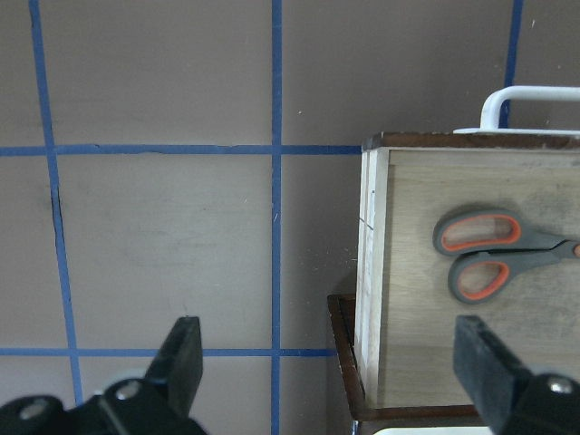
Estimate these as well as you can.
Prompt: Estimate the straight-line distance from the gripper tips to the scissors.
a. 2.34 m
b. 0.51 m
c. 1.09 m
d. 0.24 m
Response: d.

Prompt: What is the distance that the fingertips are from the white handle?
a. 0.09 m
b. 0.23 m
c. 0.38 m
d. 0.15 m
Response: b.

